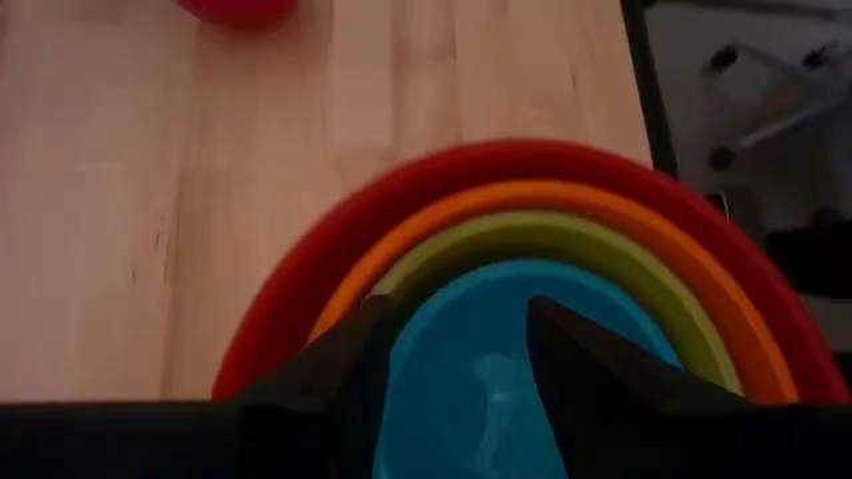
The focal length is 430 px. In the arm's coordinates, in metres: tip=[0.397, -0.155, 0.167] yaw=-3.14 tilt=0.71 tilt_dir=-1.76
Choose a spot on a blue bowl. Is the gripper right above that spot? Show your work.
Blue bowl: pixel (493, 359)
Spot straight below the gripper: (418, 353)
Gap right in the picture ~ 0.042 m
Gap up in the picture ~ 0.000 m
Picture right, in the arm's axes = (cos(yaw), sin(yaw)) = (cos(-3.14), sin(-3.14)) = (-1.000, -0.002)
Picture up, in the arm's axes = (-sin(yaw), cos(yaw)) = (0.002, -1.000)
Move = gap right * picture right + gap up * picture up = 0.042 * (-1.000, -0.002) + 0.000 * (0.002, -1.000) = (-0.042, 0.000) m
Target = tip + move = (0.397, -0.155) + (-0.042, 0.000) = (0.355, -0.155) m
Length of the move = sqrt((-0.042)**2 + 0.000**2) = 0.042 m
Lined up (within 0.02 m)? 0.042 >= 0.02, so no
